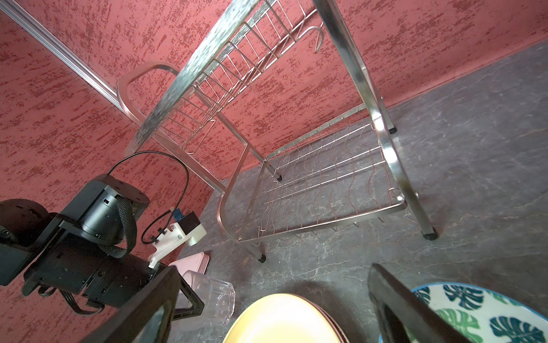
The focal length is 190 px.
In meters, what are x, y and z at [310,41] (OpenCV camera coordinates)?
(0.093, -0.272, 0.446)

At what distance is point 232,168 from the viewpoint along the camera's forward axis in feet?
2.905

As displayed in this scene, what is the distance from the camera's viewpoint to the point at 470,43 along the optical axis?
0.378 metres

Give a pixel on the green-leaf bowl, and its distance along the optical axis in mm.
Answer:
[489, 314], 153 mm

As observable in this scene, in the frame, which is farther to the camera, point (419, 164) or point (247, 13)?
point (419, 164)

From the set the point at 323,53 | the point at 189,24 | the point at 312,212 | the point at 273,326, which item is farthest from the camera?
the point at 189,24

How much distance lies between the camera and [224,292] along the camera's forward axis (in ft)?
1.219

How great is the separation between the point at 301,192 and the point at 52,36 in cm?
94.6

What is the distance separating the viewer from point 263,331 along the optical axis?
0.284m

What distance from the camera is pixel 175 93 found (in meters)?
0.192

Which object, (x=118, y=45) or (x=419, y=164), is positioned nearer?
(x=419, y=164)

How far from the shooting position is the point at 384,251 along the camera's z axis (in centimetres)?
28.5

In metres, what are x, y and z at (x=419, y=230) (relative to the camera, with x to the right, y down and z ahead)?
(0.212, 0.085, 0.274)

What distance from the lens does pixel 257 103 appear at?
60.2 cm

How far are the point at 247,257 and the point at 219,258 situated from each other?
4.63 inches

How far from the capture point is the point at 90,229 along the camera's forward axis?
22.2cm

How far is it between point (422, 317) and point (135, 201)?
28.8 centimetres

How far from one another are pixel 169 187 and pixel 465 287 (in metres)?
0.896
